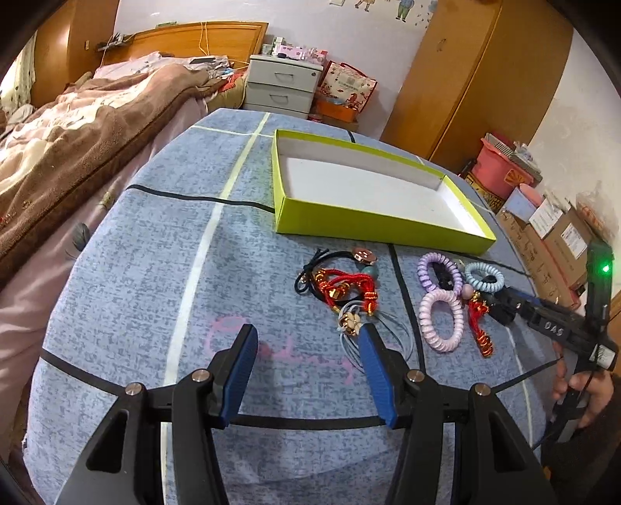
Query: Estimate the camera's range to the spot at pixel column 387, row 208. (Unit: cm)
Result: 25.4 cm.
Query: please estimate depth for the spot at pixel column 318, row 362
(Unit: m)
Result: 0.132 m.
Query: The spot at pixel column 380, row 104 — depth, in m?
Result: 1.444 m.
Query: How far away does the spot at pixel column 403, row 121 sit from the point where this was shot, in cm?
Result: 126.9 cm.
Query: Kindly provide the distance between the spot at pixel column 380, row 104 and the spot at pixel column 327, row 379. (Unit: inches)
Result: 76.1 in.
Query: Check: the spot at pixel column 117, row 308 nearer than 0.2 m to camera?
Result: Yes.
